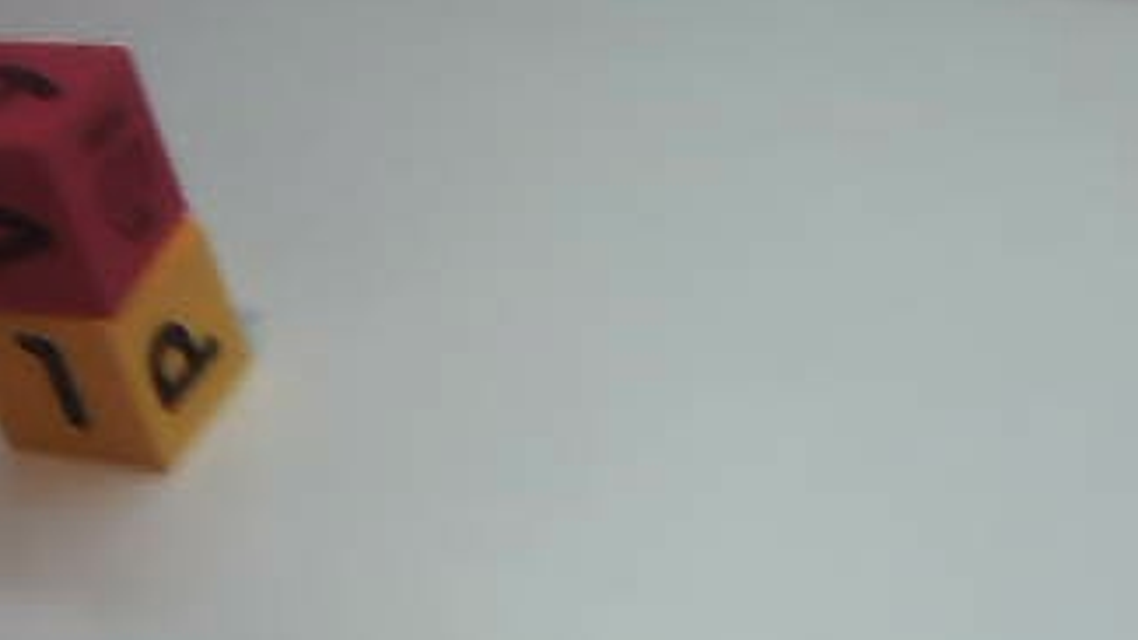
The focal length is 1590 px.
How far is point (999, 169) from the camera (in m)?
0.547
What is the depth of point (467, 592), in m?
0.410
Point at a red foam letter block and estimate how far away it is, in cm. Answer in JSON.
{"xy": [19, 169], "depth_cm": 38.3}
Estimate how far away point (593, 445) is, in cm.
45.0
